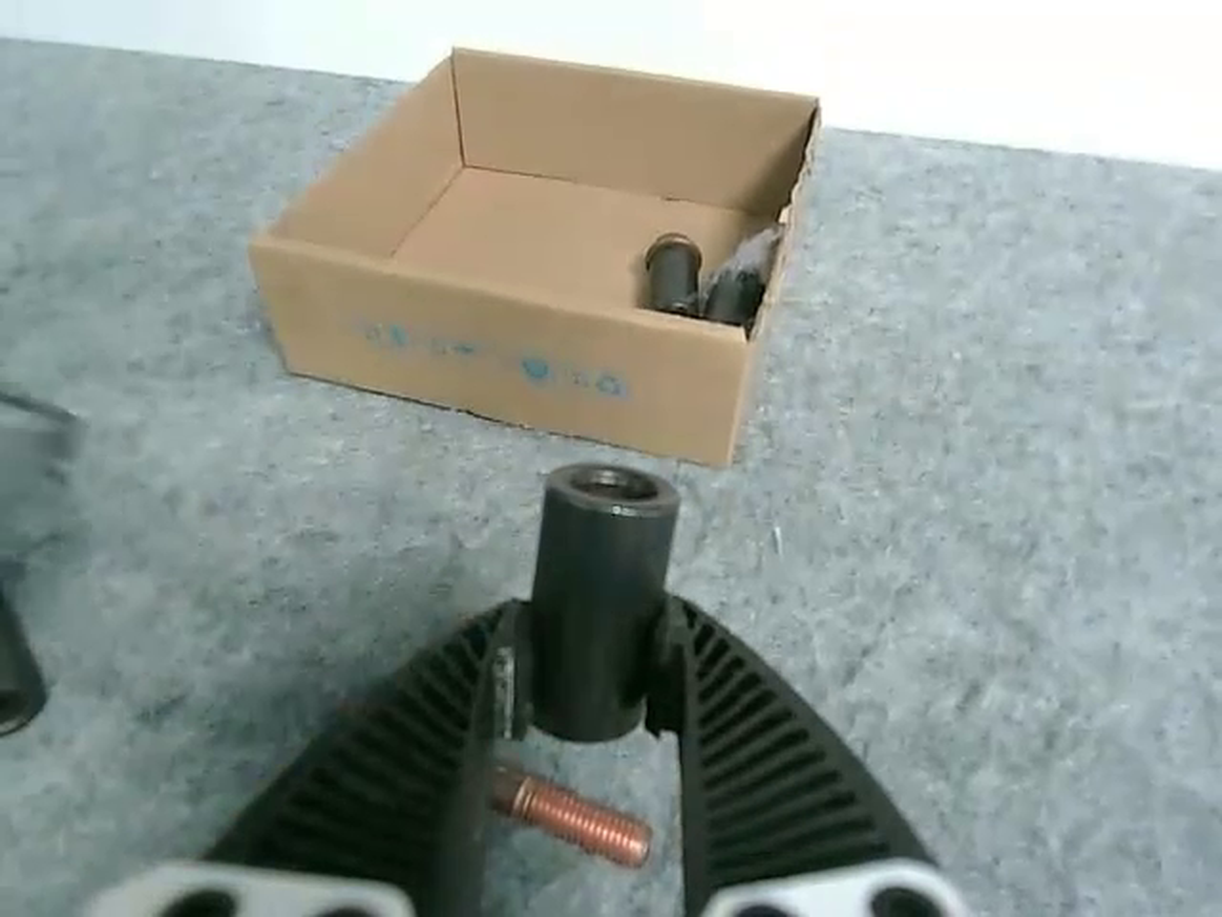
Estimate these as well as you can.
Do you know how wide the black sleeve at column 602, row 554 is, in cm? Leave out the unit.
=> 1.9
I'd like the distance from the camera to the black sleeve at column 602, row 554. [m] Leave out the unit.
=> 0.119
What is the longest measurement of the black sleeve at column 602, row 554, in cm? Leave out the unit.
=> 4.2
